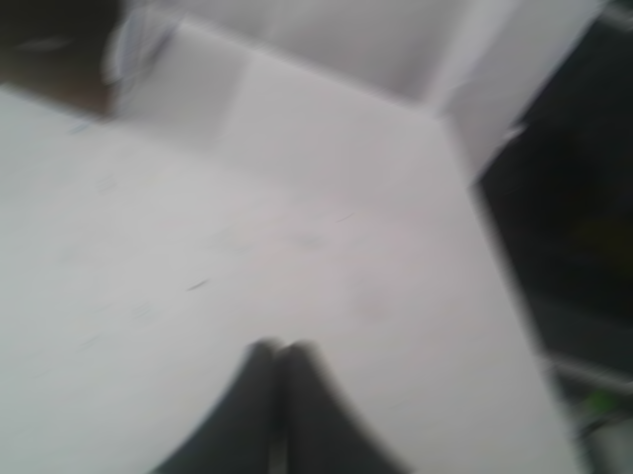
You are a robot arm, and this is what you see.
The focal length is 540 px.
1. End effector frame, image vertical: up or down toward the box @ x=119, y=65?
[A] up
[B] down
[A] up
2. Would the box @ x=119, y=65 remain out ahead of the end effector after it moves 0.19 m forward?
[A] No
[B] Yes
[B] Yes
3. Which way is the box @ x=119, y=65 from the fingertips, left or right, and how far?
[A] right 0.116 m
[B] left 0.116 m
[B] left 0.116 m
